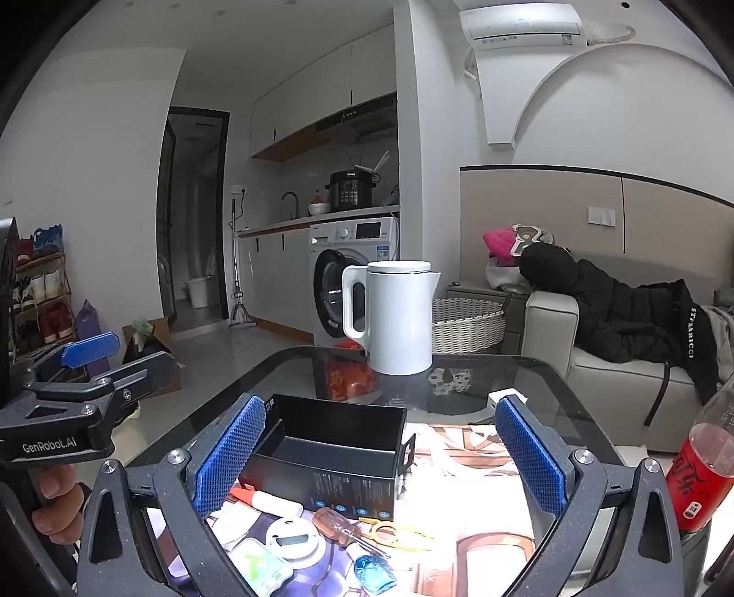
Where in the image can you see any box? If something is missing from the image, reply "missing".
column 327, row 452
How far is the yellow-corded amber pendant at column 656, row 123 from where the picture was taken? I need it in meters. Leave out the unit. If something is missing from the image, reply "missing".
missing
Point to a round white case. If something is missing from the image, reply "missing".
column 294, row 542
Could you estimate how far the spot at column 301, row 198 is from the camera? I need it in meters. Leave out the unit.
2.456
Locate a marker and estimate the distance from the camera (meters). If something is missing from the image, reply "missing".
column 265, row 499, 0.228 meters
